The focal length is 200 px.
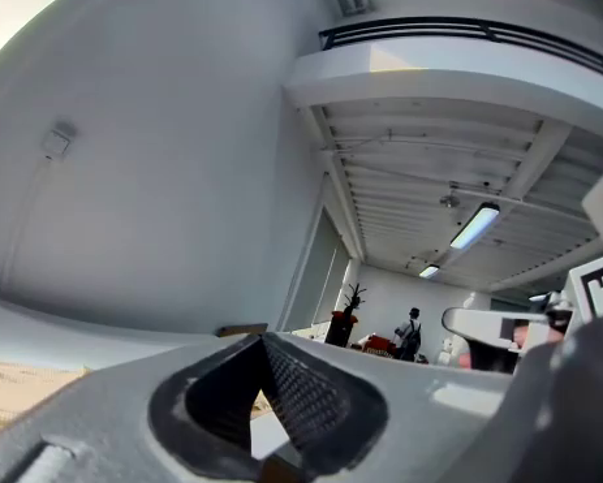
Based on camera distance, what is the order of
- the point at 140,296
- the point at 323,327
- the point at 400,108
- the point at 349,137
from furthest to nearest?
the point at 323,327
the point at 349,137
the point at 400,108
the point at 140,296

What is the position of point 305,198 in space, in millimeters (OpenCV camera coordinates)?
(42, -407, 1855)

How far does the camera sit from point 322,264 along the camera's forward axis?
326.8cm

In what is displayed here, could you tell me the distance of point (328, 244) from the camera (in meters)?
3.394

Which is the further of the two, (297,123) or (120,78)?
(297,123)

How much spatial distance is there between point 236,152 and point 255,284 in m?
0.905

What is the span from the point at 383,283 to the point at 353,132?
4647 millimetres

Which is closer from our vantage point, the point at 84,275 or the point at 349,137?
the point at 84,275

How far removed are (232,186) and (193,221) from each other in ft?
1.005

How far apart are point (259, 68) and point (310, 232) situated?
4.985 feet

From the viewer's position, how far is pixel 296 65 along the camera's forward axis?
124.6cm

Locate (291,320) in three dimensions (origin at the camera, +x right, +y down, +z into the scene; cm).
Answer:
(-11.9, 109.2, 260.2)

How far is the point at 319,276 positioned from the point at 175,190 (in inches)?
110.92

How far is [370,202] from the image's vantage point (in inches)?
118.08

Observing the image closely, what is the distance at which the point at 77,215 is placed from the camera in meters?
0.376

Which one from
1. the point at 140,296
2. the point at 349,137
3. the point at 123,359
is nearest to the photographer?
the point at 123,359

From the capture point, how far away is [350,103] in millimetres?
1467

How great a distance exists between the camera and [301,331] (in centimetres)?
318.2

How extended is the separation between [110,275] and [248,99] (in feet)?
3.697

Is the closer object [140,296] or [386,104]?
[140,296]

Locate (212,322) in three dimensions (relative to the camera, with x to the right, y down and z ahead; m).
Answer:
(-0.512, 0.490, 1.040)

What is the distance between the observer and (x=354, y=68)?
1001 mm

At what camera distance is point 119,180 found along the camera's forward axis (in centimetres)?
48.6
